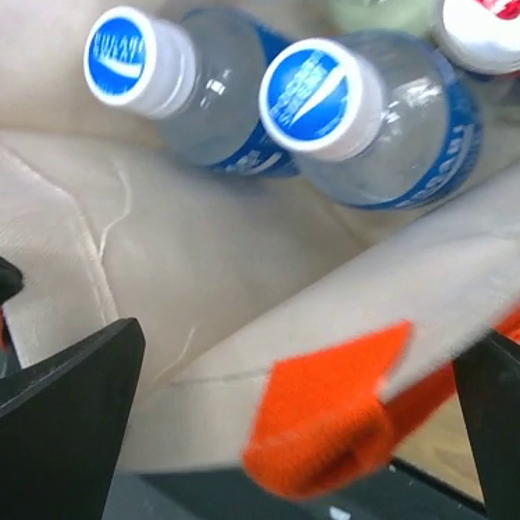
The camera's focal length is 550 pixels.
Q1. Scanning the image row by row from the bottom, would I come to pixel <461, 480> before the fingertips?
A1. Yes.

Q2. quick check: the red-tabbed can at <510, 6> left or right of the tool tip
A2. Right, as far as I can tell.

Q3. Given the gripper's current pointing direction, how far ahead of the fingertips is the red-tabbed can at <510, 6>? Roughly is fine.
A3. Still 0.11m.

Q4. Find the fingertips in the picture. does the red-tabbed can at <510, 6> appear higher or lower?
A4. The red-tabbed can at <510, 6> is higher in the picture.

